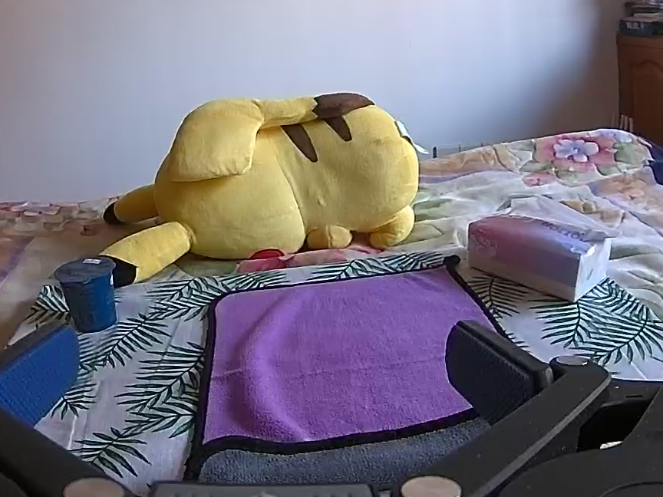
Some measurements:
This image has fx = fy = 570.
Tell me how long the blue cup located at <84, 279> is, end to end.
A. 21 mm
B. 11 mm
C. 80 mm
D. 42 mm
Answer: C. 80 mm
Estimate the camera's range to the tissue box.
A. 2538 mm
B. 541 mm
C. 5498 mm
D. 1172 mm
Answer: B. 541 mm
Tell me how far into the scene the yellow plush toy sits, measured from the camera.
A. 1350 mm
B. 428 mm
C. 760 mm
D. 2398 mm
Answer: C. 760 mm
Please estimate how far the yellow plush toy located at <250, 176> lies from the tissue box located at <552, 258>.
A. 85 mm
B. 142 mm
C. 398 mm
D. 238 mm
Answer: C. 398 mm
